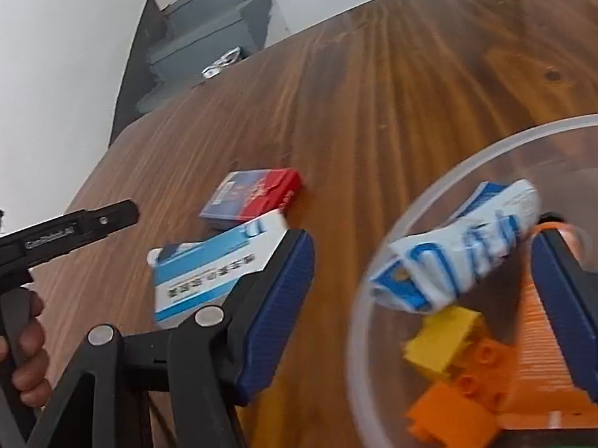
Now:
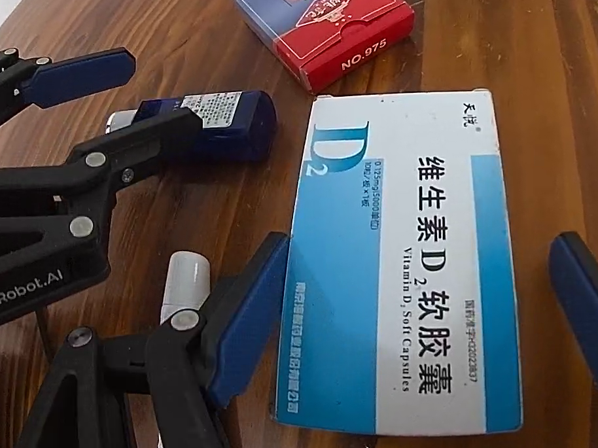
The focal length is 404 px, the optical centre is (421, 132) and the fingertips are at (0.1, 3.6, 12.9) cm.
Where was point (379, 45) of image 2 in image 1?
[289, 195]
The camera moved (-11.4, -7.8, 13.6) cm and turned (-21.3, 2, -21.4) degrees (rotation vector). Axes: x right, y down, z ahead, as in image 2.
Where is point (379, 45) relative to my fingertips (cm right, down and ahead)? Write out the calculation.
Same point in image 1: (289, 195)
Lens distortion: too large to triangulate
Estimated depth ~ 17.9 cm
Right of the camera = (x - centre x) * depth / focal length = (379 - 421) * 17.9 / 404 = -1.9 cm
Down from the camera = (y - centre y) * depth / focal length = (45 - 132) * 17.9 / 404 = -3.9 cm
From the fingertips = (right, down, depth) - fingertips = (-1.9, -3.9, 17.9) - (0.1, 3.6, 12.9) = (-2.0, -7.5, 5.0) cm
If I closed now, would that point be between the fingertips? no
